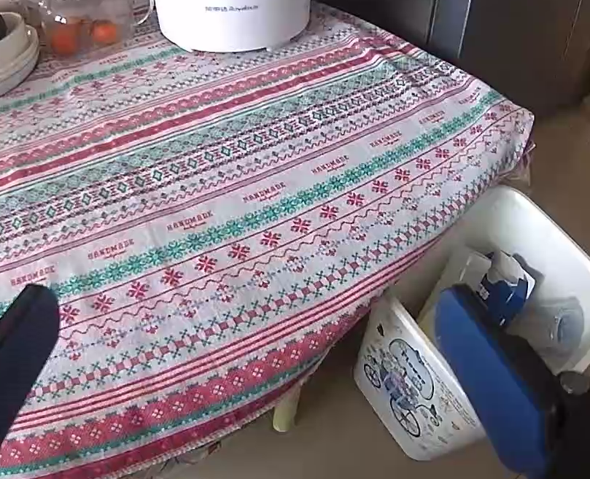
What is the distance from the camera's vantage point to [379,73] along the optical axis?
1.712ft

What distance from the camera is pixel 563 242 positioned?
436 mm

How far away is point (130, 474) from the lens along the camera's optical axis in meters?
0.267

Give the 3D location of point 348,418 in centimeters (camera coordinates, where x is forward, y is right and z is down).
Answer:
(57.5, 7.6, 24.6)

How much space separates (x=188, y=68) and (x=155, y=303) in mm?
331

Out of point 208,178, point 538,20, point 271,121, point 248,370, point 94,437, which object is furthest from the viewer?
point 538,20

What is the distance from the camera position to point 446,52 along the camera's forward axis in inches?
25.35

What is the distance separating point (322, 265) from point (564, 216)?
2.327 ft

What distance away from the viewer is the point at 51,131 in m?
0.439

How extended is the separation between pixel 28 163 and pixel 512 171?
1.794 feet

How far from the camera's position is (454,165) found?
41.7 cm

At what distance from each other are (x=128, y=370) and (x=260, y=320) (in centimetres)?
9.9

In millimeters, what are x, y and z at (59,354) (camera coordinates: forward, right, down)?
(284, -164, 89)

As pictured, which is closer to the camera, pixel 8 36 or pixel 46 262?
pixel 46 262

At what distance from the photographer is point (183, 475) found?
20.17 inches

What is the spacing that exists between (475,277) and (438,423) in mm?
180

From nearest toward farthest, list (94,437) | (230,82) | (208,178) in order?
1. (94,437)
2. (208,178)
3. (230,82)

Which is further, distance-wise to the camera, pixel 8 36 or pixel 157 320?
pixel 8 36

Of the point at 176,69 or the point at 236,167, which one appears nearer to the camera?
the point at 236,167

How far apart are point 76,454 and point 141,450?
4.4 cm

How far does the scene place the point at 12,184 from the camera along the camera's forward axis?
0.382 m

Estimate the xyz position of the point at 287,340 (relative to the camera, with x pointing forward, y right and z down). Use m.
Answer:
(0.312, -0.004, 0.071)

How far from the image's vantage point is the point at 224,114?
0.465 metres
